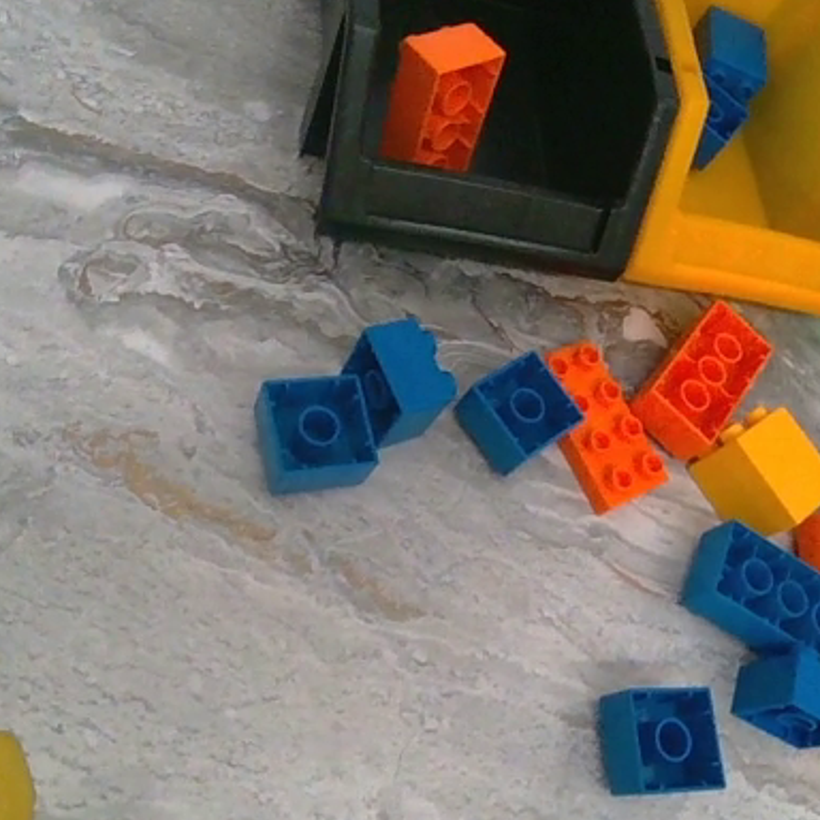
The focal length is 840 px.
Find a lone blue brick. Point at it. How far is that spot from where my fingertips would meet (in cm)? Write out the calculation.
Where the fingertips would meet: at (447, 779), depth ≈ 9.3 cm
Lone blue brick: at (660, 739), depth ≈ 27.2 cm
Forward = object depth − fingertip depth = 27.2 − 9.3 = 17.9 cm
Right of the fingertips ≈ 7.2 cm
Down from the fingertips ≈ 5.5 cm
Straight-line distance = √(forward² + right² + down²) = √(17.9² + 7.2² + 5.5²) = 20.1 cm
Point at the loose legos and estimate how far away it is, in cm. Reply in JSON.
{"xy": [607, 432], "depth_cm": 31.1}
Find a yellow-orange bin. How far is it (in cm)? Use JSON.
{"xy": [767, 272], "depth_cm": 34.0}
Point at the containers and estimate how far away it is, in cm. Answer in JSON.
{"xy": [490, 218], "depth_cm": 29.9}
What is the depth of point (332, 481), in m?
0.268
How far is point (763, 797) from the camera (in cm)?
29.3
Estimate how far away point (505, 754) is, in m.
0.266
